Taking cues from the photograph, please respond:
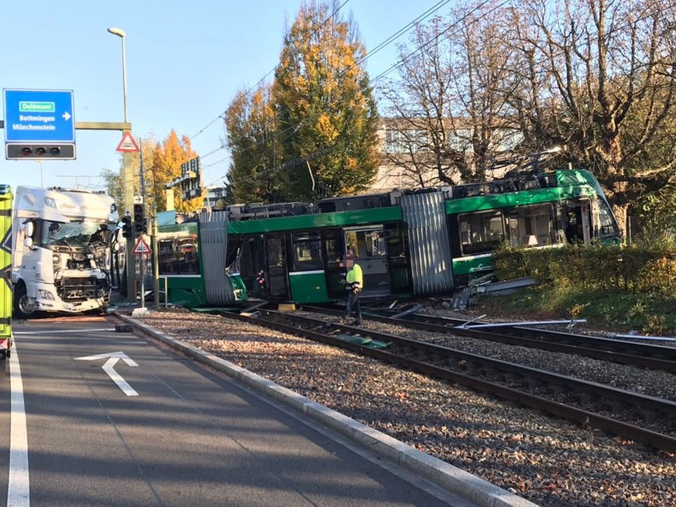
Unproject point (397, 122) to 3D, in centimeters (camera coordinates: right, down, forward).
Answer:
(292, -642, 3005)

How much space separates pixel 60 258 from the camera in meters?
18.8

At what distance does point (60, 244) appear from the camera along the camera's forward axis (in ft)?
61.5

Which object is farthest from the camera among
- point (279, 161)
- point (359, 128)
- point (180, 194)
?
point (180, 194)

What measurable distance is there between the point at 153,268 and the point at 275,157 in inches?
889

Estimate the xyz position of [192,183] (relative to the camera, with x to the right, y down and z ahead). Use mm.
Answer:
(-11080, -5363, 46625)

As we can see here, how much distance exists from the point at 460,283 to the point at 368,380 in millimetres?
10262

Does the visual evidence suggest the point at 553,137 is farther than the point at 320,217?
Yes

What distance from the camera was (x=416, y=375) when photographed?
31.0ft

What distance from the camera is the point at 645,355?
1066 cm

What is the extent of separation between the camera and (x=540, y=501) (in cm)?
446

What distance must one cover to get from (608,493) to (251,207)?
1669cm

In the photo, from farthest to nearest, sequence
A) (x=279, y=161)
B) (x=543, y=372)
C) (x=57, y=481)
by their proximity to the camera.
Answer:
(x=279, y=161) > (x=543, y=372) > (x=57, y=481)

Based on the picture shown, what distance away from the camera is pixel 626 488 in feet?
15.5

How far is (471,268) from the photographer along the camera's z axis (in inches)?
732

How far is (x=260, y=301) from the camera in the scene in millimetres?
20297

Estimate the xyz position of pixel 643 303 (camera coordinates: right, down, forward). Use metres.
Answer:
(7.02, 1.14, 14.06)

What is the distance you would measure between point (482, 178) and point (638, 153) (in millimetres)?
6718

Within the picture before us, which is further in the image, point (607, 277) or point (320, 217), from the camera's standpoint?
point (320, 217)

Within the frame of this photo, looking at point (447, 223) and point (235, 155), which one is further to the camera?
point (235, 155)

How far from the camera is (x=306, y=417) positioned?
714 cm

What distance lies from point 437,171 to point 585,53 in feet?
34.7

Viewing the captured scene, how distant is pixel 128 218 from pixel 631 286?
16138 millimetres
